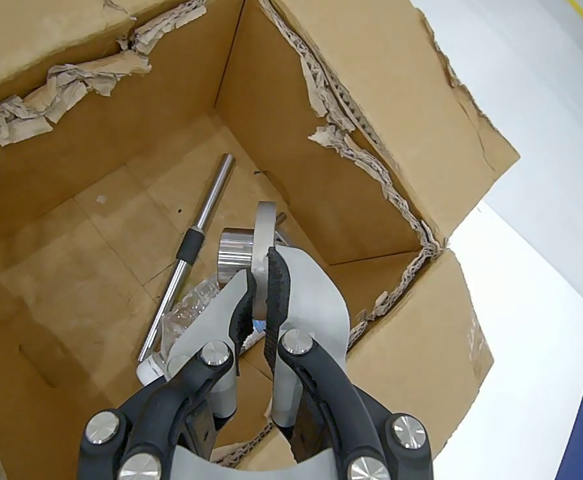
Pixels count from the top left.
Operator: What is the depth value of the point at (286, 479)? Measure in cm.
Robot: approx. 5.7 centimetres
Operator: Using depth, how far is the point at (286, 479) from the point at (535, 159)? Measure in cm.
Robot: approx. 191.4 centimetres
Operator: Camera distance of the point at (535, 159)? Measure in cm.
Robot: approx. 153.7 centimetres
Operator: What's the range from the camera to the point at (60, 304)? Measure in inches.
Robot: approx. 10.3 inches
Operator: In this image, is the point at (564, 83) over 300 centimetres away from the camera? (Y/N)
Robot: N
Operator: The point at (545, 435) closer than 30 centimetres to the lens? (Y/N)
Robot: N
